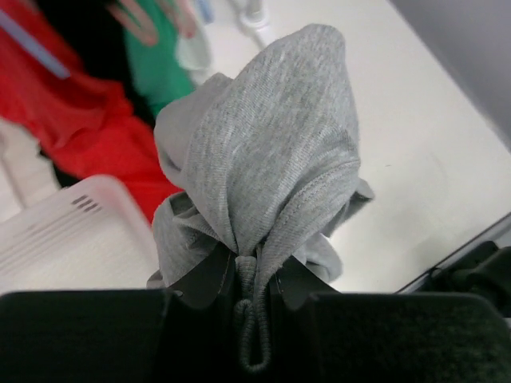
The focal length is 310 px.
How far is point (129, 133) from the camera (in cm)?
44.6
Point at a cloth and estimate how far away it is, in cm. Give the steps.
Location: (160, 80)
Opposite edges: (129, 63), (175, 49)
Span in the image = √((175 − 129)² + (63 − 49)²) = 48 px
Real span ≈ 5.6 cm
Distance from the camera = focal length × real span / span in the image = 310 × 5.6 / 48 = 36.2 cm
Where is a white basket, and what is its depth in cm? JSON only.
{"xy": [84, 238], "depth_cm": 48.6}
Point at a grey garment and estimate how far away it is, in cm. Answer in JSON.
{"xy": [259, 147], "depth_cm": 11.9}
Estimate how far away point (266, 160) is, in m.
0.116
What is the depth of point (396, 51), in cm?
61.9
